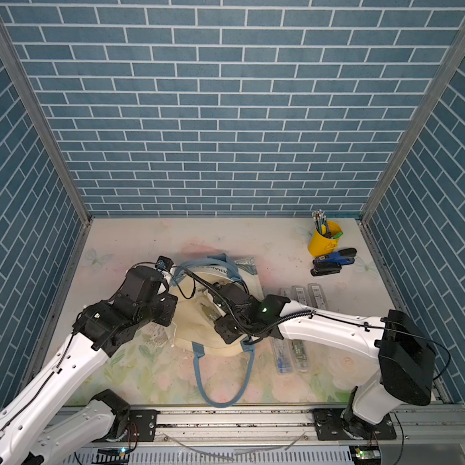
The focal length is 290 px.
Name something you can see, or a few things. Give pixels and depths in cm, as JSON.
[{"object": "aluminium base rail", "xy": [203, 442], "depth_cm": 73.7}, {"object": "black stapler", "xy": [320, 268], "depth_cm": 104.8}, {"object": "blue stapler", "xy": [346, 256], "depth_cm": 107.2}, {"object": "yellow pen holder cup", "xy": [319, 245], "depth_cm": 104.6}]
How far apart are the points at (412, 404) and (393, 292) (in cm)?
69.8
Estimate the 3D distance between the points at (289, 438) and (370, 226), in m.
0.917
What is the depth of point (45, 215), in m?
1.000
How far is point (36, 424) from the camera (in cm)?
41.5
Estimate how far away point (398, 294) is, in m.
1.070
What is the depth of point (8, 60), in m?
0.796
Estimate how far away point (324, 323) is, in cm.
52.2
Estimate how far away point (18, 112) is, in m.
0.868
